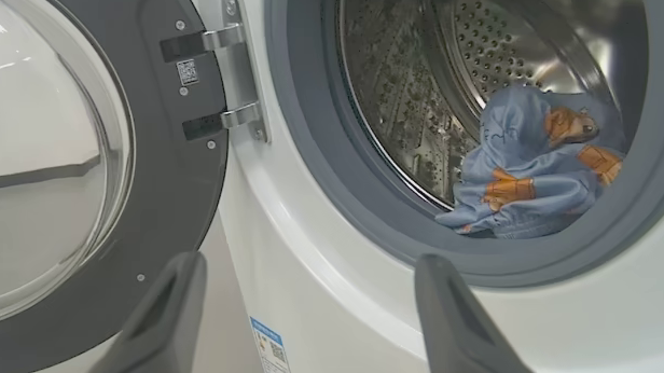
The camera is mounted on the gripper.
- Of the surface at (x=552, y=70) and the door hinge near (x=236, y=66), which sits deeper in the scene?
- The surface at (x=552, y=70).
- How far is the door hinge near (x=236, y=66) away from the surface at (x=591, y=14)? A rough figure will do.
- It comes to 41 cm.
- Checking: how far is the surface at (x=173, y=108) from my camera right now? A rough figure will do.
- The camera is 48 cm from the surface at (x=173, y=108).
- Check which of the surface at (x=308, y=300) and the surface at (x=272, y=50) is farther from the camera.
- The surface at (x=308, y=300), by depth.
- Please report the distance between the lens and the surface at (x=627, y=267). A rough figure will do.
- Somewhere near 33 cm.
